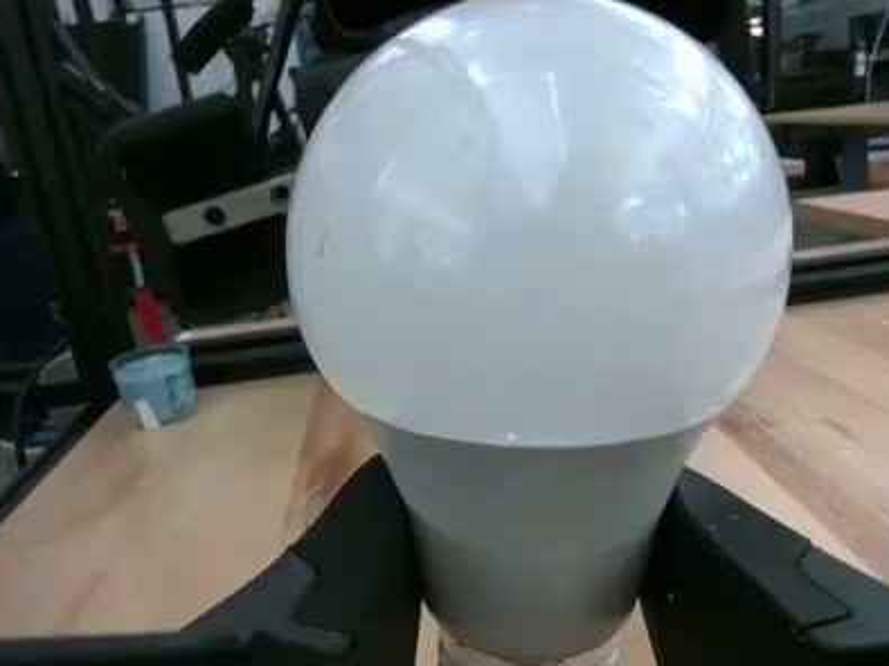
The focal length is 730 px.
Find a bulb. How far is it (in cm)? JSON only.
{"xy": [539, 223], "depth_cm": 6.1}
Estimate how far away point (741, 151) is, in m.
0.07
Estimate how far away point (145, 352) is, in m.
0.50
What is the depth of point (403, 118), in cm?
6.6
